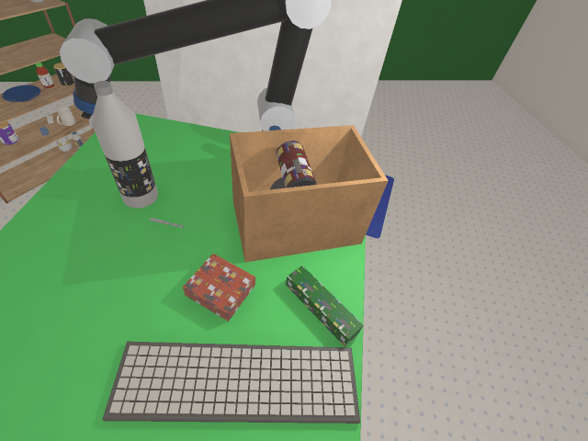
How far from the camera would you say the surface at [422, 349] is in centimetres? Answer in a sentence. The camera sees the surface at [422, 349] at a depth of 165.4 cm.
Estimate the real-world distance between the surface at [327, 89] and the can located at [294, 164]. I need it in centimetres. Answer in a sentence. The surface at [327, 89] and the can located at [294, 164] are 73.7 cm apart.
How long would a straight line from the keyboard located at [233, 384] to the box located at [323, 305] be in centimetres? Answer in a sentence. The distance separating the keyboard located at [233, 384] and the box located at [323, 305] is roughly 22.7 cm.
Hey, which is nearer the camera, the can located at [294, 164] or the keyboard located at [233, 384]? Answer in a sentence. Of the keyboard located at [233, 384] and the can located at [294, 164], the one nearer the lens is the keyboard.
